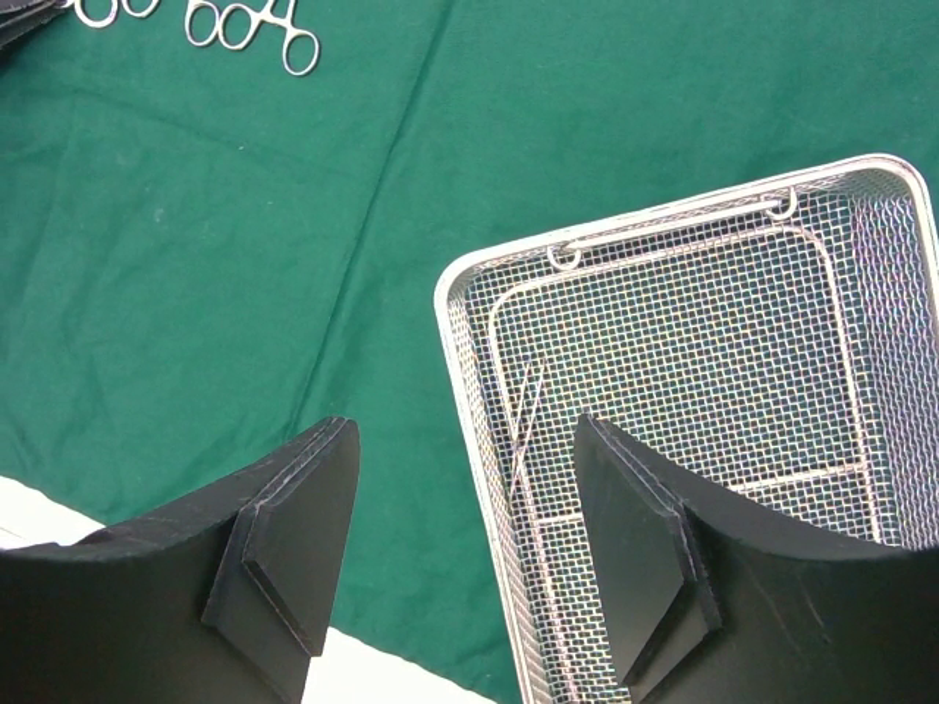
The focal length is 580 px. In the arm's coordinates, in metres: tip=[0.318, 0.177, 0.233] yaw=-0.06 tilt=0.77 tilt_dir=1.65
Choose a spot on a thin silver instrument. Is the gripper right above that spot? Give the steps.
Thin silver instrument: at (521, 442)
Where the gripper would land: (508, 343)
Gap right in the picture: about 0.010 m
Gap up in the picture: about -0.065 m
Picture right, in the arm's axes = (cos(yaw), sin(yaw)) = (cos(-0.06), sin(-0.06)) = (0.998, -0.060)
Picture up, in the arm's axes = (-sin(yaw), cos(yaw)) = (0.060, 0.998)
Move = gap right * picture right + gap up * picture up = 0.010 * (0.998, -0.060) + (-0.065) * (0.060, 0.998) = (0.006, -0.065) m
New position = tip + move = (0.318, 0.177) + (0.006, -0.065) = (0.324, 0.112) m
Length of the move = sqrt(0.006^2 + (-0.065)^2) = 0.065 m
Lined up (within 0.02 m)? 0.065 >= 0.02, so no
